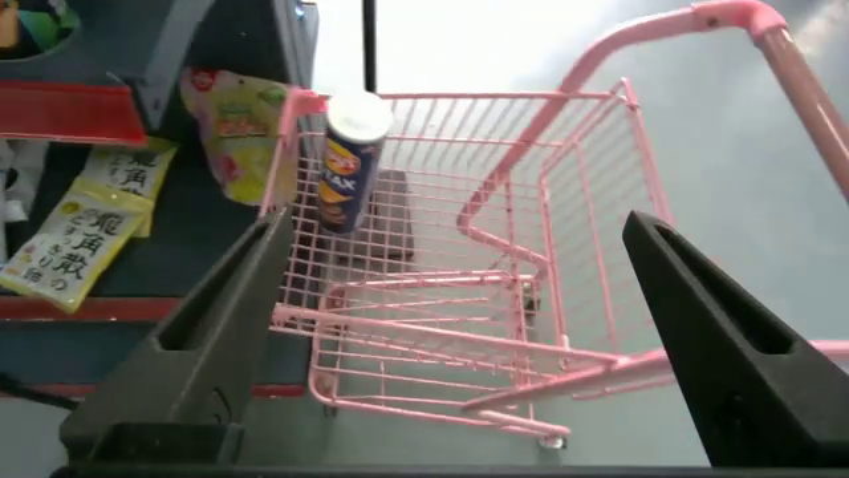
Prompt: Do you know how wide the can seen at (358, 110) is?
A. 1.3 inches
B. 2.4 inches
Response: B. 2.4 inches

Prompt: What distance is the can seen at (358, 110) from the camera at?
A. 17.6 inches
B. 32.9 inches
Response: A. 17.6 inches

